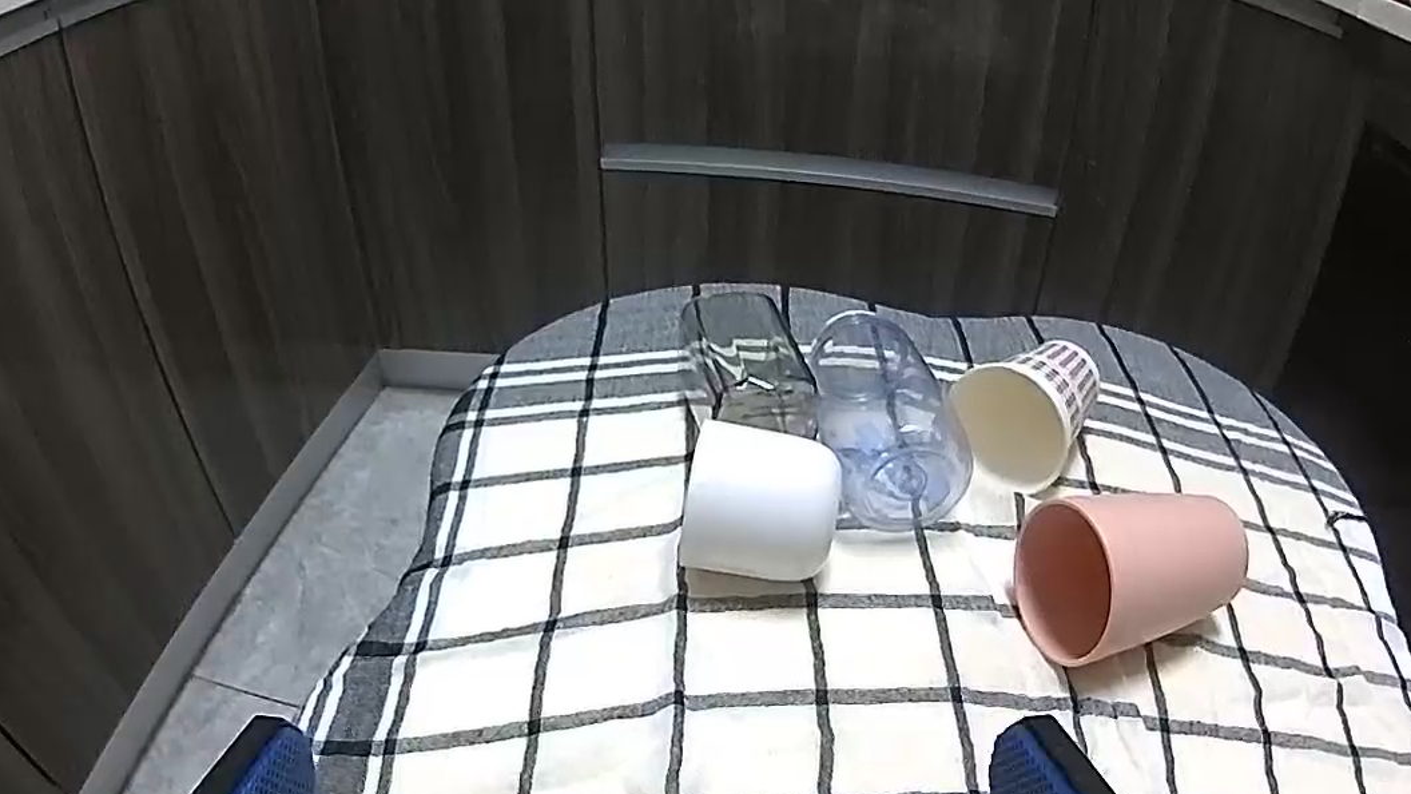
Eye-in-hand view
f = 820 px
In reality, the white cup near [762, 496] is 64 mm wide.
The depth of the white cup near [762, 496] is 336 mm.
